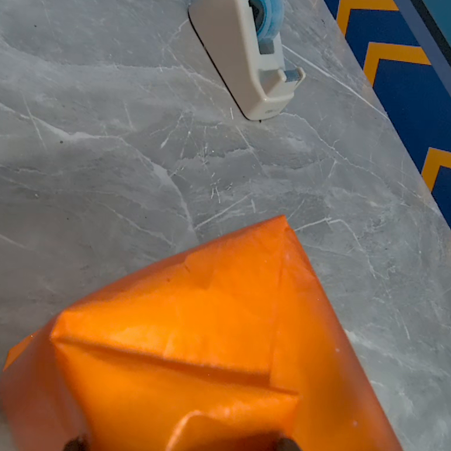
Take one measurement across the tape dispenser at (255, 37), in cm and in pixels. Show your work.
Actual span ≈ 6.6 cm
Endpoints: (212, 61), (282, 22)
Span in pixels = √((282 - 212)² + (61 - 22)²) = 80 px
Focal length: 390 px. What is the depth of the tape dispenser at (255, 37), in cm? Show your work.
Depth = focal length · actual span / span in pixels = 390 · 6.6 / 80 = 32.2 cm
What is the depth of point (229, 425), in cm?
8.4
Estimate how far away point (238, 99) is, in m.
0.35
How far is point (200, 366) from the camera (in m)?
0.09
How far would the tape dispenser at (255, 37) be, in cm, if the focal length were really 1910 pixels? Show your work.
Depth = focal length · actual span / span in pixels = 1910 · 6.6 / 80 = 157.6 cm
